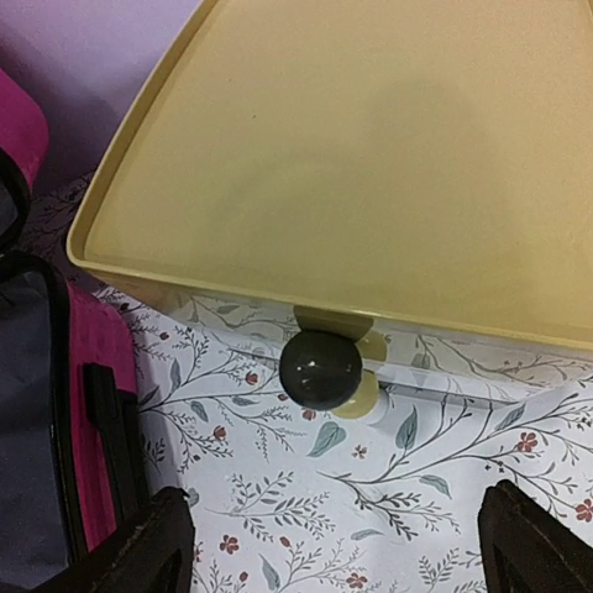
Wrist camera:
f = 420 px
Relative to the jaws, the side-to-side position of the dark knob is 5 millimetres to the left.
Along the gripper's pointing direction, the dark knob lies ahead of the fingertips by 47 millimetres.
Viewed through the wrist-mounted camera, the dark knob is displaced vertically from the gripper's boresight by 12 millimetres up.
